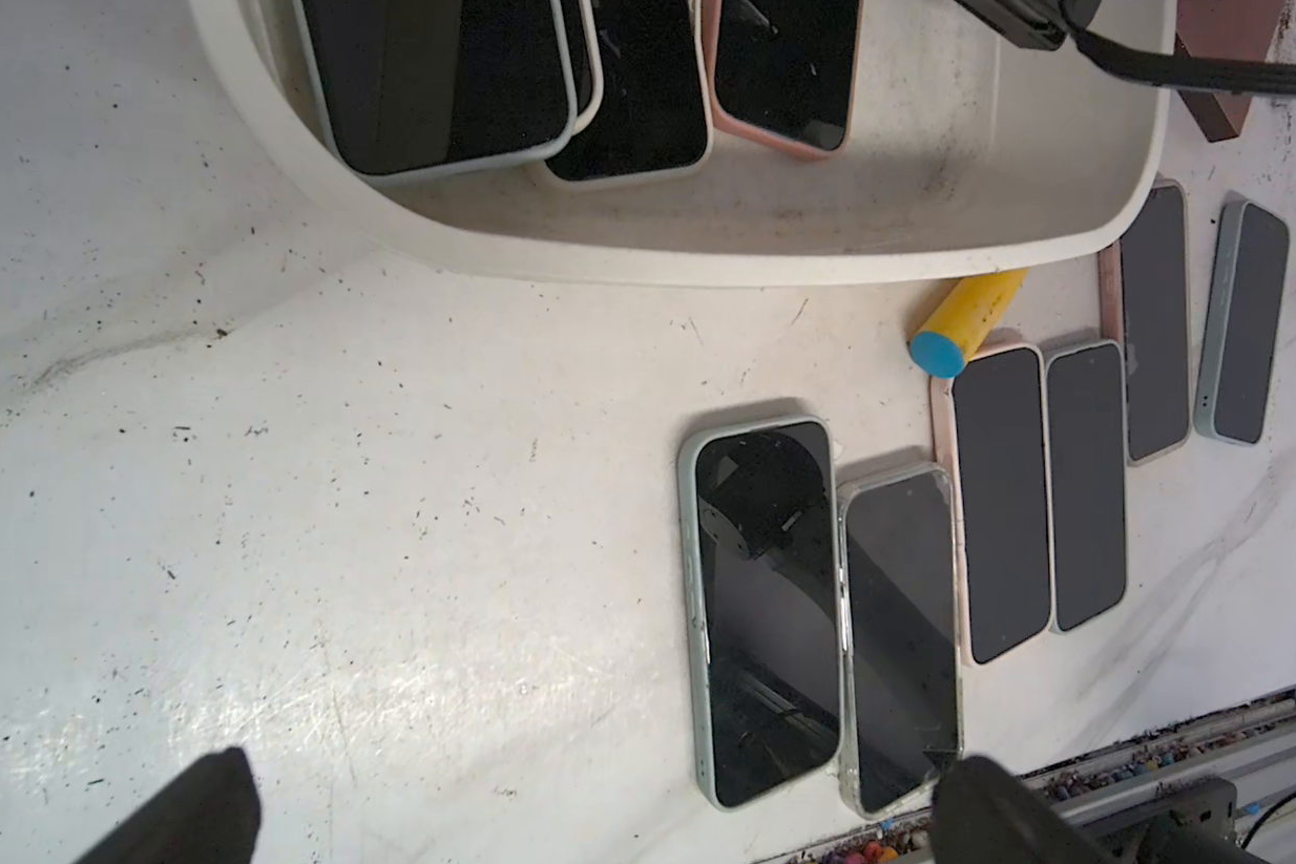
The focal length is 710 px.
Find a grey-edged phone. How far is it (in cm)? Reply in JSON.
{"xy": [1085, 375], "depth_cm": 39.7}
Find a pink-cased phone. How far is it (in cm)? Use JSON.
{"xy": [728, 122], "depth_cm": 27.6}
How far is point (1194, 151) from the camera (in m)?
0.462
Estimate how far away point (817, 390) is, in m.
0.322
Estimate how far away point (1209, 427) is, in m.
0.473
